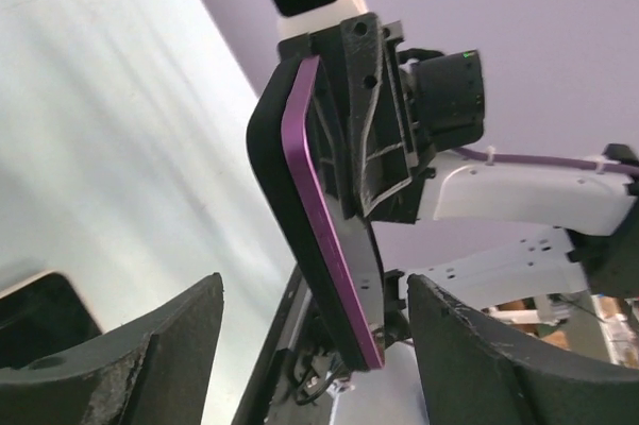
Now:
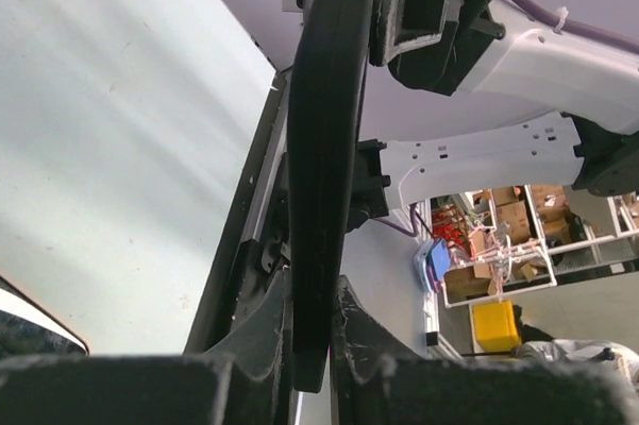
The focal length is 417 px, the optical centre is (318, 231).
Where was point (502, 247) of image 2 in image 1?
hidden
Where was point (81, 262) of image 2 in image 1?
hidden
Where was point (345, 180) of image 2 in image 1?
moved
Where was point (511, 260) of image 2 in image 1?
hidden
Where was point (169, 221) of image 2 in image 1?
[226, 322]
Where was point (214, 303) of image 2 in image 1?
[250, 404]
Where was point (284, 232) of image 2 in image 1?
[315, 345]
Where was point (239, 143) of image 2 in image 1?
[285, 262]
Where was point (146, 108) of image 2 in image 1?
[222, 225]
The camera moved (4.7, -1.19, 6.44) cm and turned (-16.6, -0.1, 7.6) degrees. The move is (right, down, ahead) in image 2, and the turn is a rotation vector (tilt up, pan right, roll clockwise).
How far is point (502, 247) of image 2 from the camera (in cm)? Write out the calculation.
Same point in image 1: hidden, so can't triangulate
Depth ≈ 358.5 cm
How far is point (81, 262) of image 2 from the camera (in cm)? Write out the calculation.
Same point in image 1: hidden, so can't triangulate
Depth ≈ 30.8 cm
